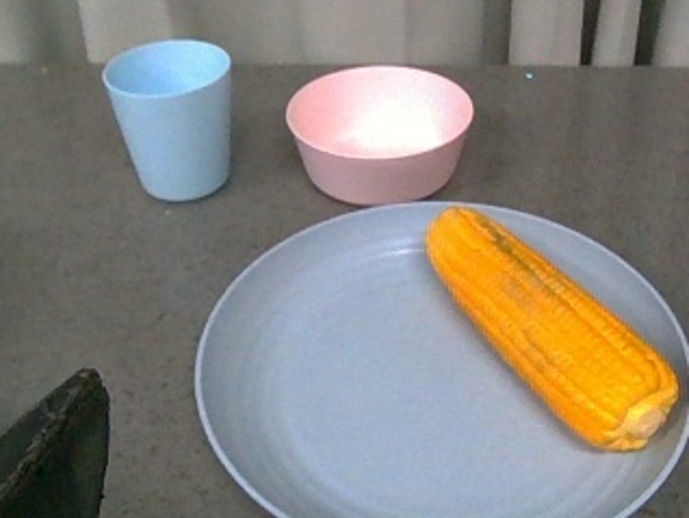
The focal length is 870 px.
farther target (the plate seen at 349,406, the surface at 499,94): The surface at 499,94.
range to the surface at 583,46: 0.698 metres.
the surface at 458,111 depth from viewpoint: 0.552 metres.
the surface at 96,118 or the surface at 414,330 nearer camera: The surface at 414,330.
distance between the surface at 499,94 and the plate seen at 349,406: 0.341 metres.
